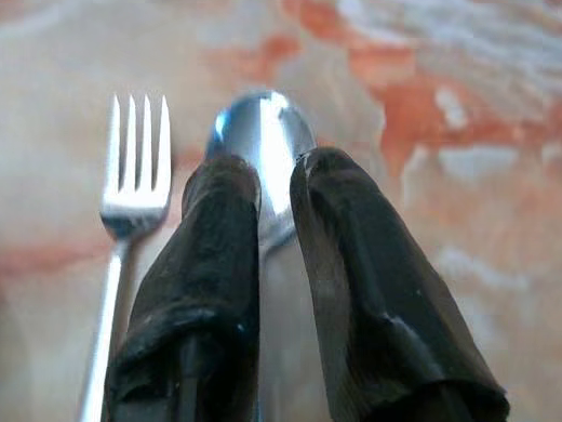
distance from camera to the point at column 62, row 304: 12 centimeters.
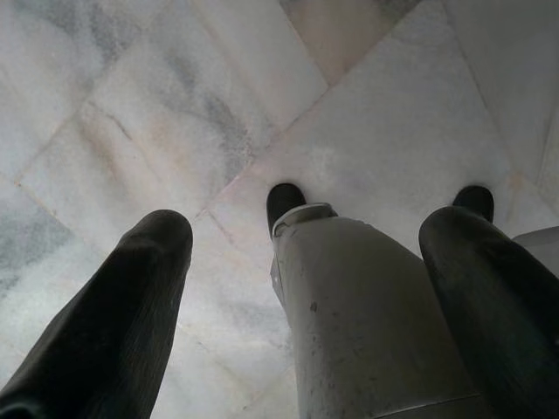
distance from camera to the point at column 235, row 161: 58 centimeters.
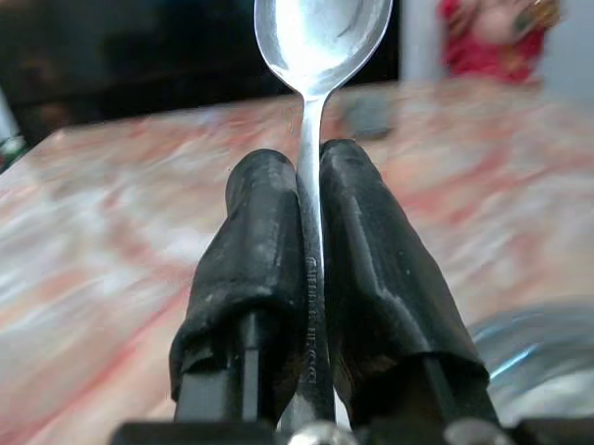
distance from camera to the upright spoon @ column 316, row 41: 11 centimeters.
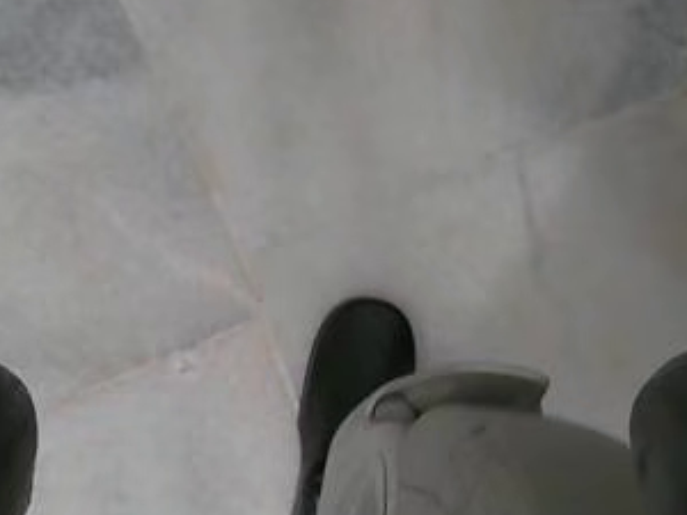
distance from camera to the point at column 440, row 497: 18 centimeters.
